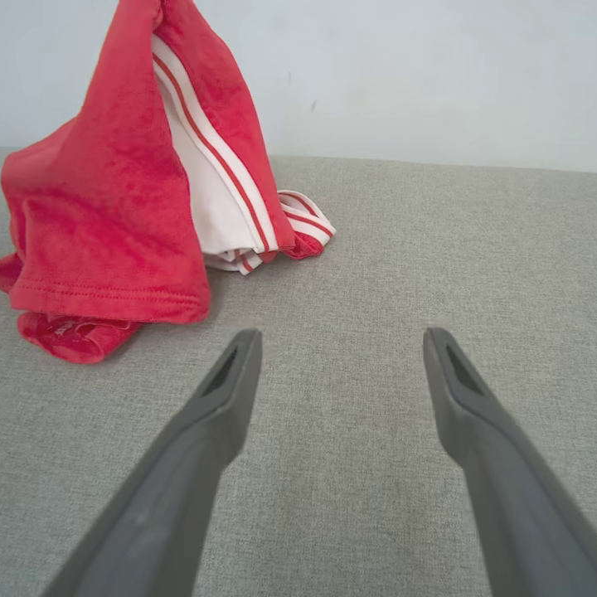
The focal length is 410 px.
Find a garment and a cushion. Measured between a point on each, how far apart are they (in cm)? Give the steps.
Garment: at (99, 224), depth ≈ 22.5 cm
Cushion: at (531, 264), depth ≈ 30.7 cm
Difference across the image ≈ 27.7 cm
Depth difference = 30.7 − 22.5 = 8.2 cm
Distance = √(difference across the image² + depth difference²) = √(27.7² + 8.2²) = 28.9 cm
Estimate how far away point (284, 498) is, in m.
0.194
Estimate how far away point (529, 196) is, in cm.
38.9
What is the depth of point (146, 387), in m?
0.225
